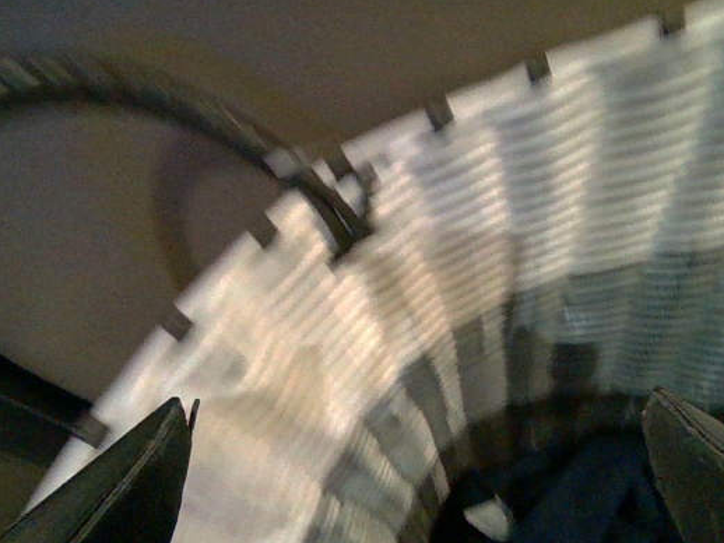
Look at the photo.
- distance camera the woven white-grey-black basket at [371, 361]
(in m) Round it.
- I'd estimate 0.25 metres.
- How much distance separates the camera from the surface at [168, 367], in m? Round it.
- Roughly 0.16 metres from the viewpoint.
- Do you think the surface at [446, 34] or the surface at [698, 483] is closer to the camera?
- Looks like the surface at [698, 483].
- depth from camera for the surface at [401, 203]
(in m) Round it.
- It's about 0.20 metres away.
- Along the viewing direction, how far away is the surface at [260, 237], in m? Round it.
- It's about 0.17 metres away.
- i need the depth for the surface at [49, 323]
(in m) Round it.
- Depth: 0.26 metres.
- Give the depth of the surface at [590, 290] relative to the camera. (in m) Round it.
- Approximately 0.29 metres.
